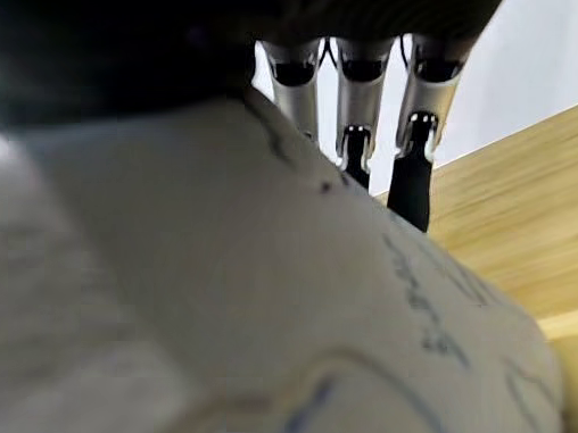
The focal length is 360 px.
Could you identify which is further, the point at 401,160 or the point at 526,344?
the point at 401,160

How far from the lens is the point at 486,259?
0.151 m

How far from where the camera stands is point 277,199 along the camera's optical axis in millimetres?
53

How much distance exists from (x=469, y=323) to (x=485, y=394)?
16 millimetres

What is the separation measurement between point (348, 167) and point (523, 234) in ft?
0.253

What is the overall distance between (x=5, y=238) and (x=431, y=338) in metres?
0.065

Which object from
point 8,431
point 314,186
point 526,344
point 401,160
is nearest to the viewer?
point 8,431

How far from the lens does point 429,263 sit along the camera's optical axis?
0.076 m

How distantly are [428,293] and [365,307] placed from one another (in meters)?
0.024

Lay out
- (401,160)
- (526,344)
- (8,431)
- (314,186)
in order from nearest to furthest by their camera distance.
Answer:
(8,431) → (314,186) → (526,344) → (401,160)

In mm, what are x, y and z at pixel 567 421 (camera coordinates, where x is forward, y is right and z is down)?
(97, 77, 57)

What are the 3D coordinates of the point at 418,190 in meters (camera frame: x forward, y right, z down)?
(0.121, 0.044, -0.009)

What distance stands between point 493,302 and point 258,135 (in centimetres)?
7.9

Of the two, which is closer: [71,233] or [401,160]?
[71,233]

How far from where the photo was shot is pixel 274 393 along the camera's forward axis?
4.4 centimetres

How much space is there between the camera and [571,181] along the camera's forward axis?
5.72 inches

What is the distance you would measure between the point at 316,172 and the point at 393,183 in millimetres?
71

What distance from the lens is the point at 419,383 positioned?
2.02 inches

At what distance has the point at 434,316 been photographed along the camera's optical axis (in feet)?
0.221

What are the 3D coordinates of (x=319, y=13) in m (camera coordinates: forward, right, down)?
(0.059, 0.005, -0.033)

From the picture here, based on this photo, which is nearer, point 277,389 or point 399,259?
point 277,389

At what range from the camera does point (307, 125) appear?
147 millimetres

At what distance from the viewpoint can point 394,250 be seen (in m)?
0.068
